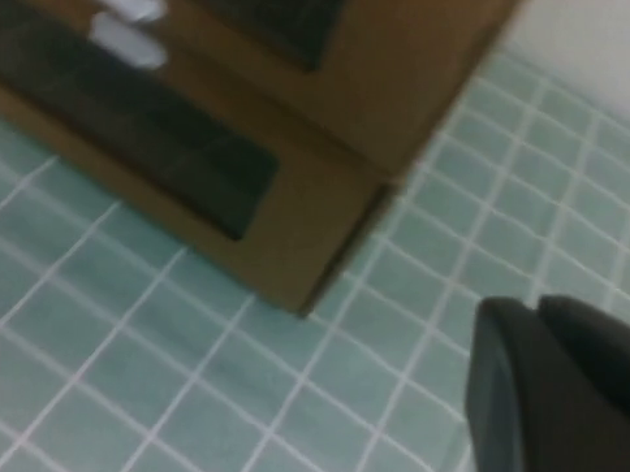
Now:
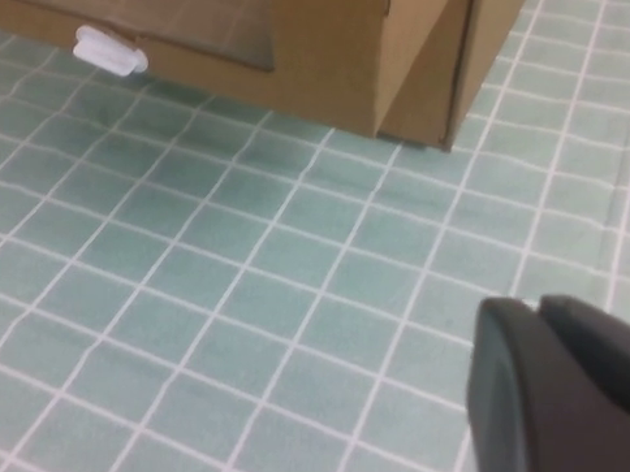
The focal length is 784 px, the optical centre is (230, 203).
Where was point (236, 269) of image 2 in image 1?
[9, 441]
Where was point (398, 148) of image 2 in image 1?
[249, 302]
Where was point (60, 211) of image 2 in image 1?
out of view
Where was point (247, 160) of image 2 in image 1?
[74, 271]
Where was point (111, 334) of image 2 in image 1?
out of view
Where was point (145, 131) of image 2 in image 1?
out of view
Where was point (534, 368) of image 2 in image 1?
on the gripper
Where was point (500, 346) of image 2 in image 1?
on the gripper
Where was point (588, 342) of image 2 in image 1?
on the gripper
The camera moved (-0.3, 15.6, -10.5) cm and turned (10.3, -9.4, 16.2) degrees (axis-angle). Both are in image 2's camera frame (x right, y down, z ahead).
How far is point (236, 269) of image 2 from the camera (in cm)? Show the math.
In image 1: (9, 441)
Lens distortion: small
With the camera's turn undone = (9, 441) rotated by (-10.3, 9.4, -16.2) degrees = (228, 634)
Disparity in y = 634 − 269 = 365 px
Pixels from centre = 634 − 203 = 431 px
Depth = (focal length × move down − pixels from centre × move ahead) ÷ disparity = (784 × 15.6 − 431 × (-10.5)) ÷ 365 = (12230.4 − (-4525.5)) ÷ 365 = 16755.9 ÷ 365 = 45.9 cm
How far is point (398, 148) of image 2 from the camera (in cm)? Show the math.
In image 1: (249, 302)
Lens distortion: small
With the camera's turn undone = (249, 302) rotated by (-10.3, 9.4, -16.2) degrees = (431, 423)
Disparity in y = 423 − 148 = 275 px
Pixels from centre = 423 − 203 = 220 px
Depth = (focal length × move down − pixels from centre × move ahead) ÷ disparity = (784 × 15.6 − 220 × (-10.5)) ÷ 275 = (12230.4 − (-2310)) ÷ 275 = 14540.4 ÷ 275 = 52.9 cm
